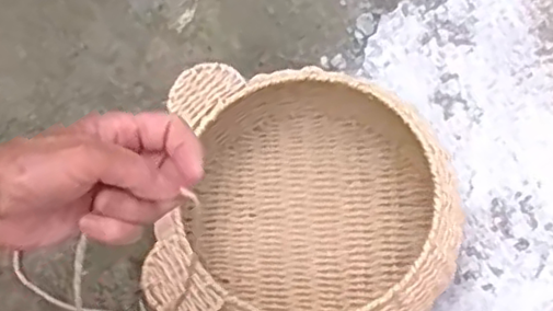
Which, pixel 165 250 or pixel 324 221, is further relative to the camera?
pixel 324 221

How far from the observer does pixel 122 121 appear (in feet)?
1.28

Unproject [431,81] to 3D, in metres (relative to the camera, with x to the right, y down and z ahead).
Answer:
(0.189, -0.090, 0.874)

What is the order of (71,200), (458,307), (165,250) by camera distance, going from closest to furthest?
(71,200)
(165,250)
(458,307)

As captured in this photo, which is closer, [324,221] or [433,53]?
[324,221]

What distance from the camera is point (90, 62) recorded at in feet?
2.81

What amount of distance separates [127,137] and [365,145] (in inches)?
18.29

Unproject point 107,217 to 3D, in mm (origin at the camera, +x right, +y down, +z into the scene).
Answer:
(-96, 35, 387)

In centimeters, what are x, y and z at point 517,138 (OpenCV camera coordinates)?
(28.5, -1.9, 85.6)

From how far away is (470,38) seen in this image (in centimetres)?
90.3

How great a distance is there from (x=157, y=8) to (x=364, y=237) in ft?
1.28

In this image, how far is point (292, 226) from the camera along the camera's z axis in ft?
2.60

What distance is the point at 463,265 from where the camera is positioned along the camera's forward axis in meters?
0.79

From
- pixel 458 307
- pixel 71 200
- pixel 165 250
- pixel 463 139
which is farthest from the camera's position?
pixel 463 139

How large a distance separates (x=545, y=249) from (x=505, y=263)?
5.1cm

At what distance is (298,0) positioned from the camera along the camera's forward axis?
915 mm

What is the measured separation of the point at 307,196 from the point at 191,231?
139mm

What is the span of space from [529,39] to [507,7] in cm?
5.2

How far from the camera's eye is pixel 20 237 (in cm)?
37.2

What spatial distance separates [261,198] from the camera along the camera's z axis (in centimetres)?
80.2

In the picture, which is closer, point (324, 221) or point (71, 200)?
point (71, 200)

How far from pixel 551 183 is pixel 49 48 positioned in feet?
2.05

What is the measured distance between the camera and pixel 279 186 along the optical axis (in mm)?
807
